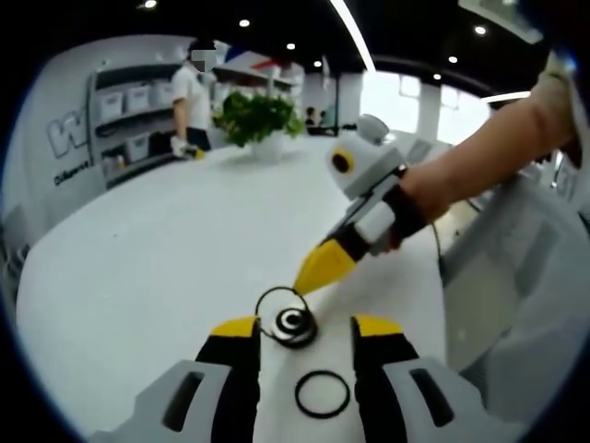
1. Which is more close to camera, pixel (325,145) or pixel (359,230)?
pixel (359,230)
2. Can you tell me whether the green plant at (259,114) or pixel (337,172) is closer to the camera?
pixel (337,172)
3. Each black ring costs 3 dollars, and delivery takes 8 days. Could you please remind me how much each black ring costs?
3 dollars
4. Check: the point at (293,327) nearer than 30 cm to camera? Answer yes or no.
yes
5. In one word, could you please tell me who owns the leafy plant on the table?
Unknown
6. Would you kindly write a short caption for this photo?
Yellow-tipped grippers work with black rings on a white table.
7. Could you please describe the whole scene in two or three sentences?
A long white table fills much of an indoor room, with black rings near the gripper's yellow-tipped jaws and a leafy green plant further back. An arm reaches in from the right with a grey, black and yellow gripping device. Someone in a light top stands beyond the table, near shelves holding pale bins.
